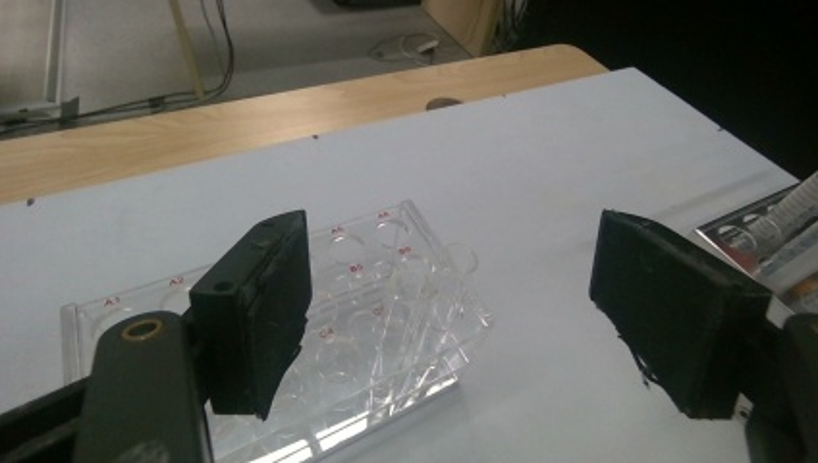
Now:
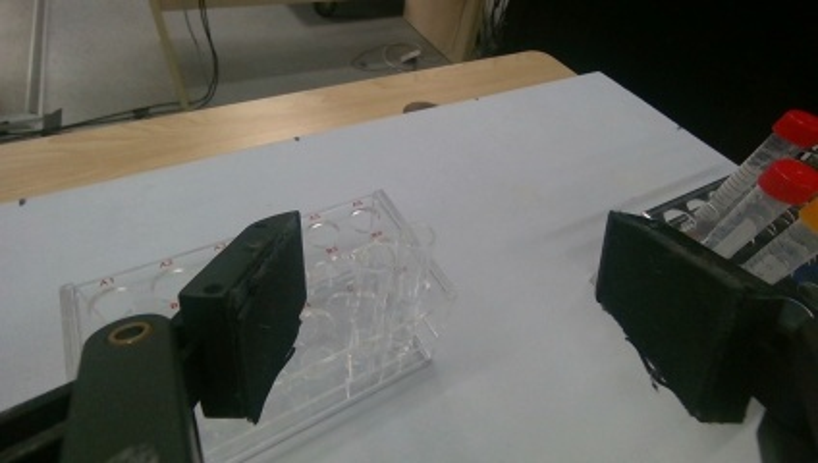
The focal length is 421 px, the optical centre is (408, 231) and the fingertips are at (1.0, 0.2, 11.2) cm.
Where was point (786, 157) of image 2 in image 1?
out of view
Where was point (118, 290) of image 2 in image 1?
[124, 310]
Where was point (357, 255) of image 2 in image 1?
[384, 274]
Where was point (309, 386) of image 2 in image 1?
[331, 415]
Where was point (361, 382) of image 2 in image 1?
[385, 410]
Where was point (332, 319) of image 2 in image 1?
[357, 347]
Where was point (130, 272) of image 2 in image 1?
[137, 290]
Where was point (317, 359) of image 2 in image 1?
[339, 387]
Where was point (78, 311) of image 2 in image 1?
[80, 335]
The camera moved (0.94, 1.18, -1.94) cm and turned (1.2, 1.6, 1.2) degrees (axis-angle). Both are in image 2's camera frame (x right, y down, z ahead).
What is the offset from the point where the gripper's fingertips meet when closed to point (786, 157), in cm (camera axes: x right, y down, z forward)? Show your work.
Same point in image 1: out of view, so can't triangulate
Depth by eye ≈ 23.1 cm
Right of the camera ≈ 21.0 cm
Down from the camera ≈ -4.2 cm
Offset = (right, down, depth) - fingertips = (21.0, -4.2, 23.1) - (1.0, 0.2, 11.2) = (20.0, -4.4, 11.9) cm
Between the fingers? no
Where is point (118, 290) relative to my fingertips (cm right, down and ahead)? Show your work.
Same point in image 1: (124, 310)
Lens distortion: small
Corrected for the turn = (124, 310) rotated by (-1.2, -1.6, -1.2) degrees = (107, 327)
Shift in y = 327 - 290 = 37 px
Pixels from centre = 327 - 231 = 96 px
Depth = (focal length · move down - pixels from centre · move ahead) / shift = (421 · 1.18 - 96 · (-1.94)) / 37 = (496.78 - (-186.24)) / 37 = 683.02 / 37 = 18.5 cm
Right of the camera ≈ -12.9 cm
Down from the camera ≈ 2.6 cm
Offset = (right, down, depth) - fingertips = (-12.9, 2.6, 18.5) - (1.0, 0.2, 11.2) = (-13.9, 2.4, 7.3) cm
Between the fingers? no
